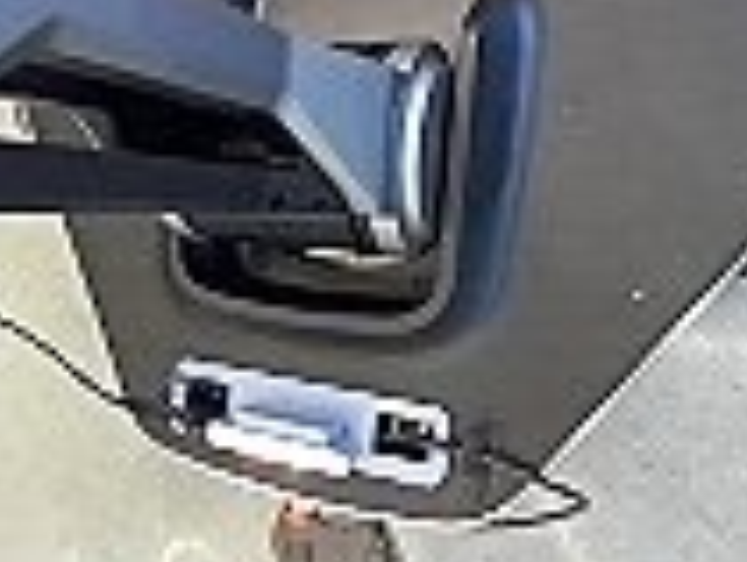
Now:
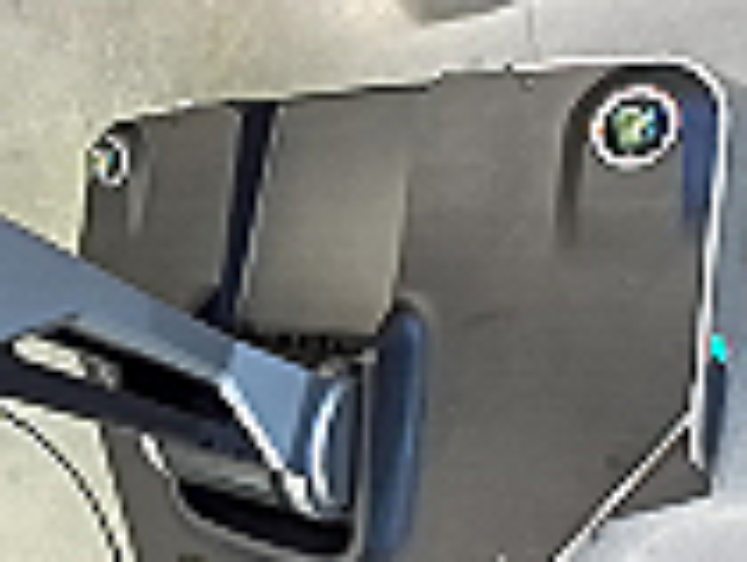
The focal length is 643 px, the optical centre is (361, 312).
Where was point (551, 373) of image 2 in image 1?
[719, 42]
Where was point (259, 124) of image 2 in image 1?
out of view
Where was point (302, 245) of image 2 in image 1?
out of view
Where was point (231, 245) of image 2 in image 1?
out of view
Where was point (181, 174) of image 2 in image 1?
out of view
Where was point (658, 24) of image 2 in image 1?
out of view
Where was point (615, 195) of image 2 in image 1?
out of view
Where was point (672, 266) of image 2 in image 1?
out of view
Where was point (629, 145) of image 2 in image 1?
out of view
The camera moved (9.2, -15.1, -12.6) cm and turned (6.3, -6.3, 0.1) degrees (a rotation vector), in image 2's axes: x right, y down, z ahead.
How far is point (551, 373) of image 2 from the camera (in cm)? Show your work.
Same point in image 1: (719, 42)
Lens distortion: small
Without the rotation = (719, 42) rotated by (-6.3, 6.3, -0.1) degrees = (800, 106)
Parallax in y = 106 - 373 = -267 px
Pixels from centre = 106 - 312 = -206 px
Depth = (focal length * move down - pixels from centre * move ahead) / parallax = (643 * (-15.1) - (-206) * (-12.6)) / (-267) = (-9709.3 - 2595.6) / (-267) = -12304.9 / (-267) = 46.1 cm
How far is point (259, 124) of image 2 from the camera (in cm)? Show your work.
Same point in image 1: out of view, so can't triangulate
Estimated depth ~ 65.7 cm
